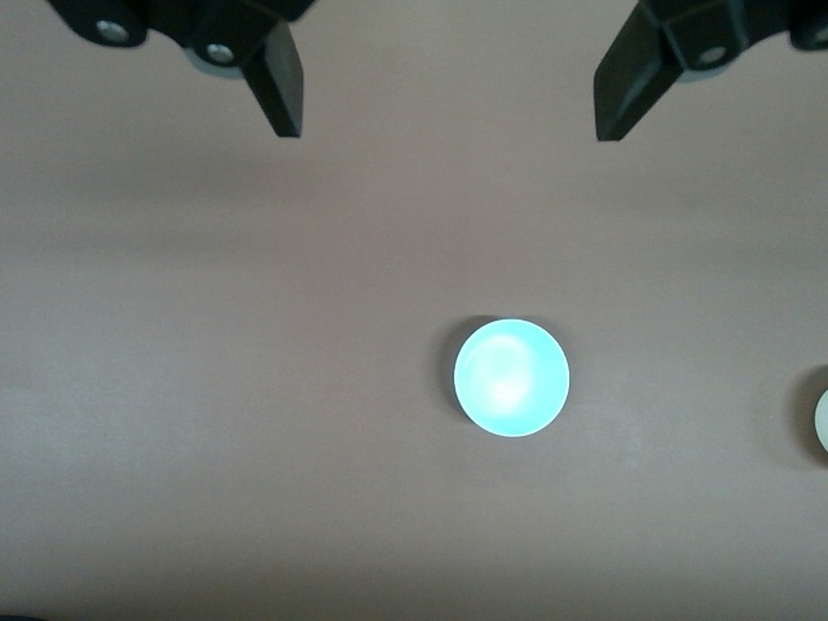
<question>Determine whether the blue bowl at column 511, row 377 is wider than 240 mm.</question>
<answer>No.</answer>
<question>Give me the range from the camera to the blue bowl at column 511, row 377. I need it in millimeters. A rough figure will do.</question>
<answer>551</answer>
